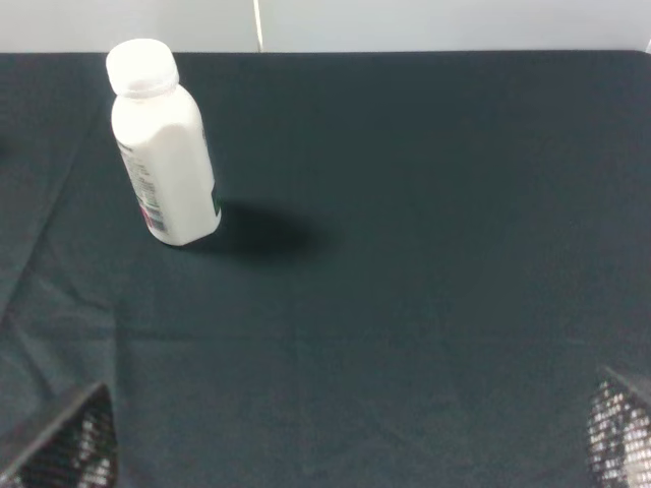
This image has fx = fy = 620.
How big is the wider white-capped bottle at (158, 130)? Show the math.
Real size ≈ 15.5 cm
Edges: (129, 41), (195, 240)
Apparent size = √((195 - 129)² + (240 - 41)²) = 210 px
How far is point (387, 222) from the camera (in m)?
0.502
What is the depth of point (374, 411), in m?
0.392
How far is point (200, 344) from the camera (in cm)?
42.4
